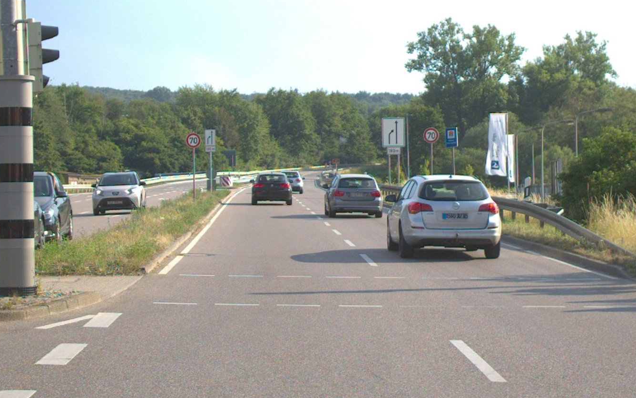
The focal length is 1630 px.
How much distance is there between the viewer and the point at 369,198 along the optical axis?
170 feet

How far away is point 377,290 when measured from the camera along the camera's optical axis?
816 inches

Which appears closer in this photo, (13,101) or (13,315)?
(13,315)

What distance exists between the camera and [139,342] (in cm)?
1445

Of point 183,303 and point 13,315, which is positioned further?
point 183,303

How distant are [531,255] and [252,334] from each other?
1526 centimetres

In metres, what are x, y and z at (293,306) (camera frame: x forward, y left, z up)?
(18.13, 0.27, -1.19)

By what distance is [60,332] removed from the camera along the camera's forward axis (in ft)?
49.5

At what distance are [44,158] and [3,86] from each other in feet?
5.10

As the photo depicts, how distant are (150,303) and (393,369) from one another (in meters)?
6.21

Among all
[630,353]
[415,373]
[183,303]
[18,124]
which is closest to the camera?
[415,373]

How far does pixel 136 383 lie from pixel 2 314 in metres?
4.63

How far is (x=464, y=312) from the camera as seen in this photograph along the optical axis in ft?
58.8

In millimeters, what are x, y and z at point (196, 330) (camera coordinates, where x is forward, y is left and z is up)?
(15547, 1160, -1242)

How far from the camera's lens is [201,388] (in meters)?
11.5

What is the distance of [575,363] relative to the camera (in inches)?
514

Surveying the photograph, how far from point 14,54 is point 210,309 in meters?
3.93

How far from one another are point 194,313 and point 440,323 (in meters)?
2.65

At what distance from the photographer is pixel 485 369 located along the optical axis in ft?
41.5

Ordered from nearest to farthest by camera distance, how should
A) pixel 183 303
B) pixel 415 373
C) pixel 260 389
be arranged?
pixel 260 389
pixel 415 373
pixel 183 303

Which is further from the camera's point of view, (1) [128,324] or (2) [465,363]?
(1) [128,324]

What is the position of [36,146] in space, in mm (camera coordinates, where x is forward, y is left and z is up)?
(17551, 3033, 558)

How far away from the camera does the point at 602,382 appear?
11991 millimetres
